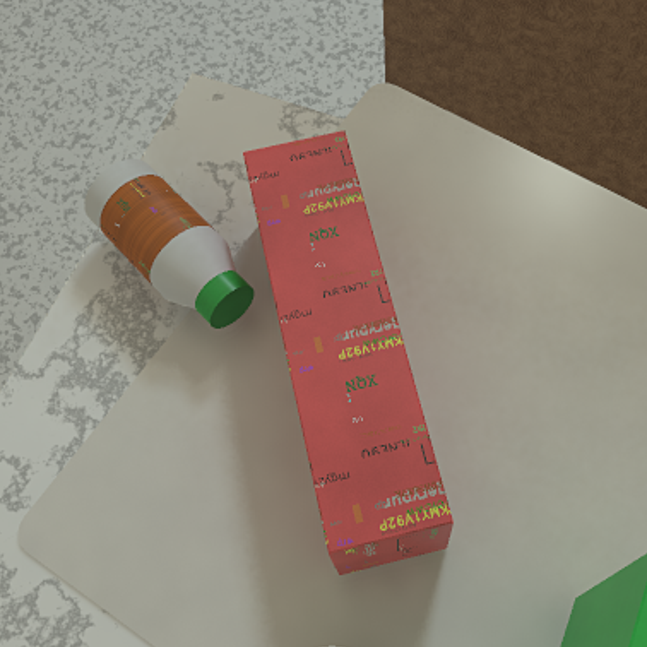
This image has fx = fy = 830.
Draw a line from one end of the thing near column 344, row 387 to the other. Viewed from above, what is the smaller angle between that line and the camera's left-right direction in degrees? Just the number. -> 78
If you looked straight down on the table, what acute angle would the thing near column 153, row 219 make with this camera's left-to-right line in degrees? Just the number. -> 48
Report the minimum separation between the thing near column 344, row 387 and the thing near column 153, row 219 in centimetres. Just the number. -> 1.2
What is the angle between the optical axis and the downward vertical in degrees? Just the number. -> 25
